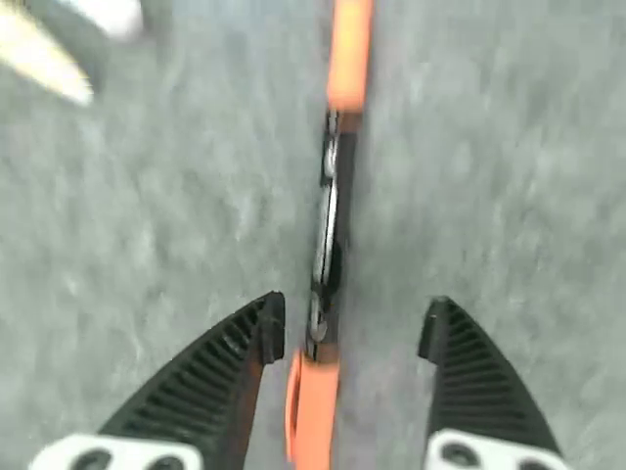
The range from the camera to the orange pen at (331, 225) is 0.127 m.
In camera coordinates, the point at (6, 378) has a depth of 0.136 m.
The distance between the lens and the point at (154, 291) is 0.135 m.
